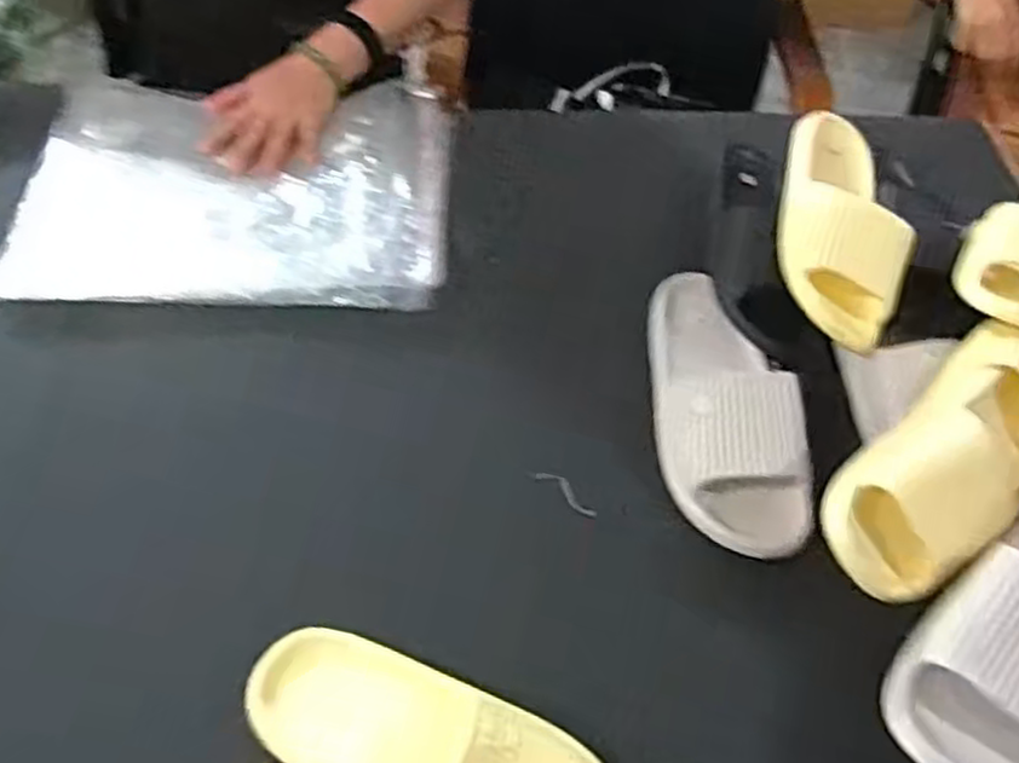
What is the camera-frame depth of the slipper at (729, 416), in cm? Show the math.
Opposite edges: (707, 276), (745, 557)
Real size parallel to the image plane ≈ 23.8 cm
Size in the image = √((745 − 707)² + (557 − 276)²) = 284 px
Focal length ≈ 860 px
Distance from the camera = focal length × real size ÷ size in the image = 860 × 23.8 ÷ 284 = 72.1 cm
